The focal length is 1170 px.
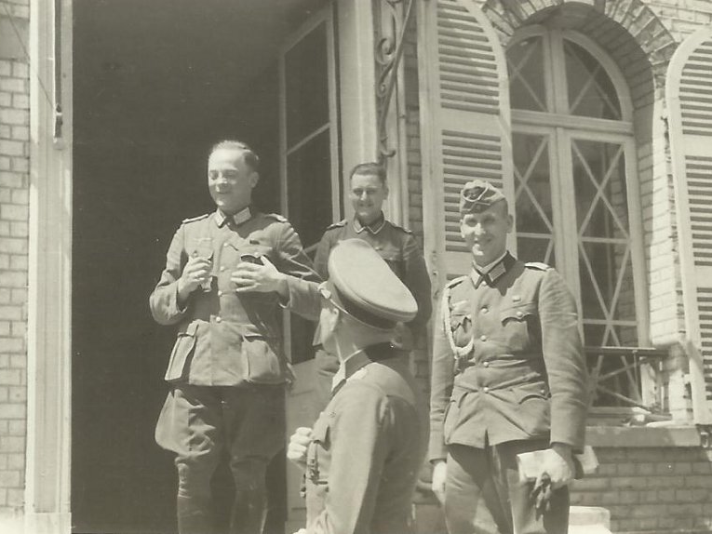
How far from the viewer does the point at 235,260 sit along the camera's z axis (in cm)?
480

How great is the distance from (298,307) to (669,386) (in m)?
3.24

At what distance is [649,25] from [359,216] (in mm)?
2980

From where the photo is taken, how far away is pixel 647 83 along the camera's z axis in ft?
24.2

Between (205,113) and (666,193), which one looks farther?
(205,113)

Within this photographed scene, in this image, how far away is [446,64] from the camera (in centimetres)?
670

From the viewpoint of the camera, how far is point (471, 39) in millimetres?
6768

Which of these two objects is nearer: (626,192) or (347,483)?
(347,483)

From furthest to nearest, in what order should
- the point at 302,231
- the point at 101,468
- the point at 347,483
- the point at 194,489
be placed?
the point at 101,468 → the point at 302,231 → the point at 194,489 → the point at 347,483

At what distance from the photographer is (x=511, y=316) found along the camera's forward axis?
13.3 ft

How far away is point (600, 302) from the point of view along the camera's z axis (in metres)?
7.15

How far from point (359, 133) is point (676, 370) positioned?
240 cm

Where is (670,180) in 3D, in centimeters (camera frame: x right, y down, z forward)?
(194, -53, 723)

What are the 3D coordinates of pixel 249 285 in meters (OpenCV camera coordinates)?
(-0.42, 0.07, 4.64)

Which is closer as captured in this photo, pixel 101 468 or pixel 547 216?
pixel 547 216

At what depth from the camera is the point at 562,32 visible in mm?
7391

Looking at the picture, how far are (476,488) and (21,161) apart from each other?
2.95 meters

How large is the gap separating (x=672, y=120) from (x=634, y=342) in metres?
1.38

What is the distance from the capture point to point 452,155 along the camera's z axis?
661 centimetres

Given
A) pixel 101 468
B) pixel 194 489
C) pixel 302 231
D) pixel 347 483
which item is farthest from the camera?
pixel 101 468

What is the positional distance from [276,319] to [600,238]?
3.02 metres

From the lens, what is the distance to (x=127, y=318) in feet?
28.2

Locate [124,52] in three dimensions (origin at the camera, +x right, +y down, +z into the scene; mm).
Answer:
(-1576, -1459, 7951)
